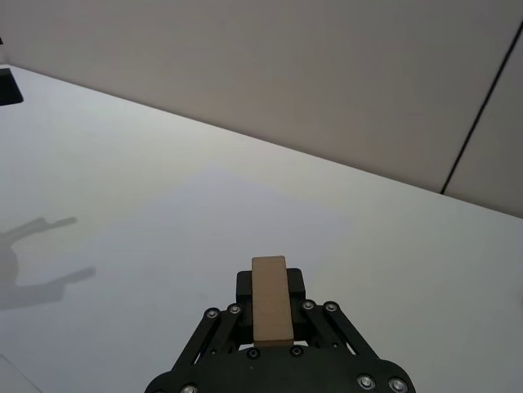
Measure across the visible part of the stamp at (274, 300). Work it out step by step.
Real size ≈ 1.7 cm
Opposite edges: (252, 302), (289, 300)
Apparent size = √((289 − 252)² + (302 − 300)²) = 37 px
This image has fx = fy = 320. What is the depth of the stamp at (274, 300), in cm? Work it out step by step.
Distance = focal length × real size ÷ apparent size = 320 × 1.7 ÷ 37 = 14.7 cm
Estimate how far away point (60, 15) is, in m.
0.593
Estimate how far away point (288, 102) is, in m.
0.478
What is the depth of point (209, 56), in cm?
50.0
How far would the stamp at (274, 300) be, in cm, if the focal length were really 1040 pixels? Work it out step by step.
Distance = focal length × real size ÷ apparent size = 1040 × 1.7 ÷ 37 = 47.8 cm
